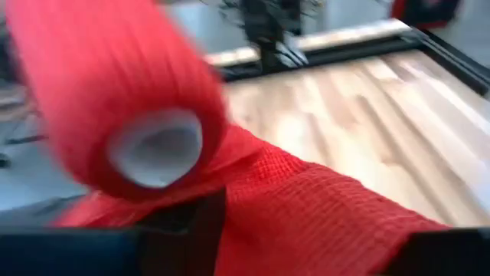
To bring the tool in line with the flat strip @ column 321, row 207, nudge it right.
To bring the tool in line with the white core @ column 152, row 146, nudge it left.
